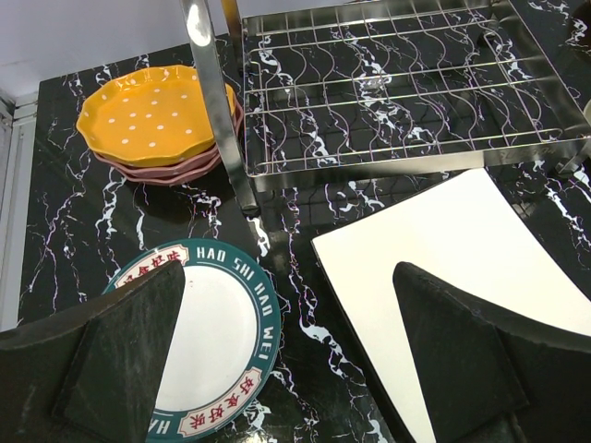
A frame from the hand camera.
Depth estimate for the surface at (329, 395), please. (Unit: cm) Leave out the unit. 34.0
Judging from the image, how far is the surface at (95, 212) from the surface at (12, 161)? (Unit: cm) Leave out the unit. 20.4
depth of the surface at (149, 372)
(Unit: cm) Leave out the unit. 11.1
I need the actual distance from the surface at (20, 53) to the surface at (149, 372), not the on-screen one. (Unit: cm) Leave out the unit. 66.3
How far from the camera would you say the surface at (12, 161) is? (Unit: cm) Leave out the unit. 54.0
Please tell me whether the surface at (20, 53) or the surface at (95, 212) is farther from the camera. surface at (20, 53)
